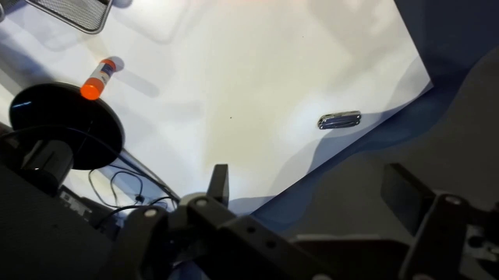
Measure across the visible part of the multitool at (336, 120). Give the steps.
Real size ≈ 10.0 cm
Endpoints: (317, 123), (361, 118)
Size in the image = √((361 - 317)² + (123 - 118)²) = 44 px
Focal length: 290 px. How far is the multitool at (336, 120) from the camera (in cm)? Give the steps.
Depth = focal length · real size / size in the image = 290 · 10.0 / 44 = 65.9 cm
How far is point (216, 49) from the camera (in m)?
0.526
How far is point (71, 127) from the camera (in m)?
0.550
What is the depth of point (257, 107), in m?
0.614
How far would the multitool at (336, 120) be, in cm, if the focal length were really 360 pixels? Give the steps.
Depth = focal length · real size / size in the image = 360 · 10.0 / 44 = 81.8 cm
